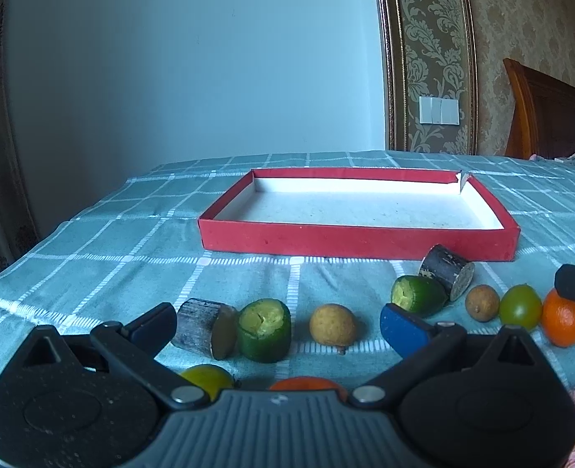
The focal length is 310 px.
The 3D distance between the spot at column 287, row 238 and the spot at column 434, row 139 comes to 87.8 centimeters.
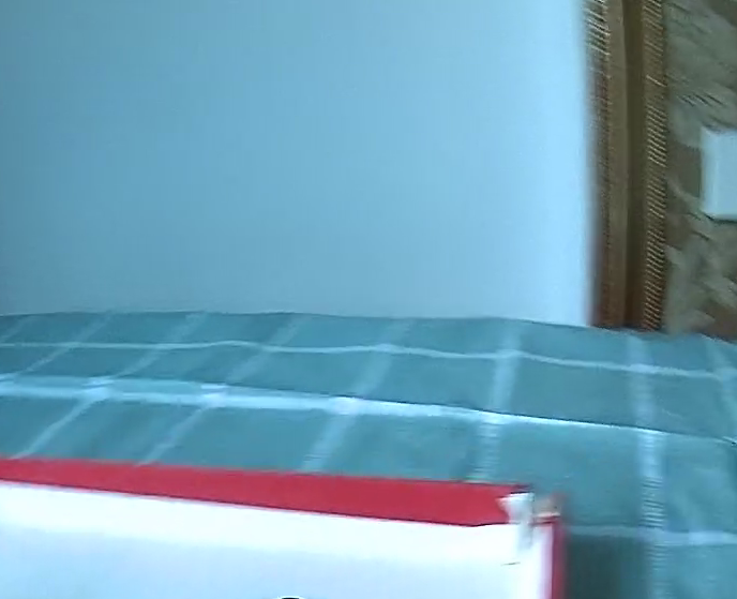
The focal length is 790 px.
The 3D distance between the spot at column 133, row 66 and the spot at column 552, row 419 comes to 60.4 centimeters.
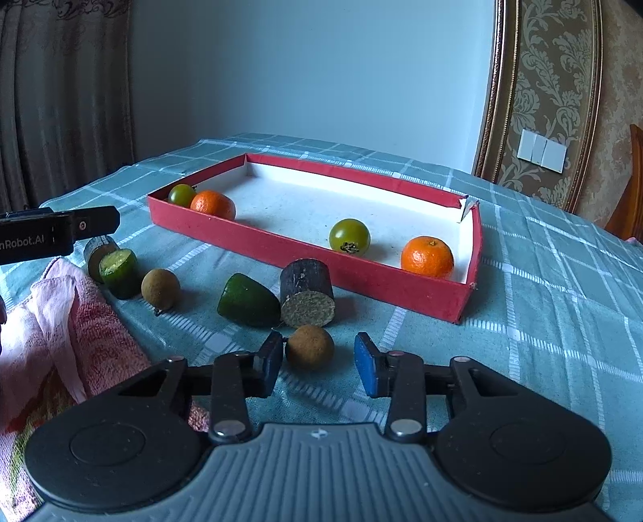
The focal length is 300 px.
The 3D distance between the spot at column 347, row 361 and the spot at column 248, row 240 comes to 12.5 centimeters.
